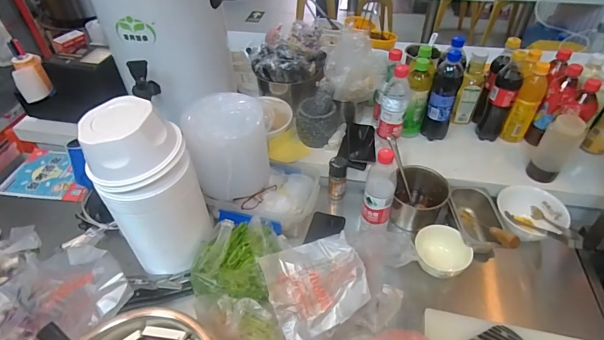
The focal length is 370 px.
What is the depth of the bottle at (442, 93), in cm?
91.5
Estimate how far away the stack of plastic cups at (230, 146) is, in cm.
82.1
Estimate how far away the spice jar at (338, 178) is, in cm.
90.1
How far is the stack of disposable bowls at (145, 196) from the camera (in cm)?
69.0
